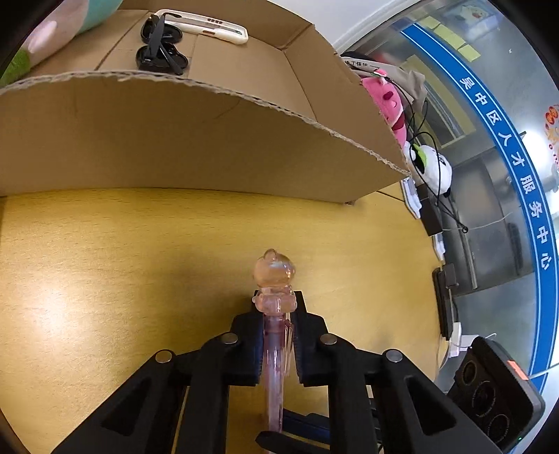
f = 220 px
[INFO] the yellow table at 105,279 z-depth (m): 0.08
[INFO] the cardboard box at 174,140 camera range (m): 0.07
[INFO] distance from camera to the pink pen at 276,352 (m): 0.09
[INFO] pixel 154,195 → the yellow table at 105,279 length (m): 0.05
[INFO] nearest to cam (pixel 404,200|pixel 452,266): pixel 404,200
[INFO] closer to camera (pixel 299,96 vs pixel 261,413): pixel 261,413
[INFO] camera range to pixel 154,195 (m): 0.11
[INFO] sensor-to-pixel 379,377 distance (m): 0.06
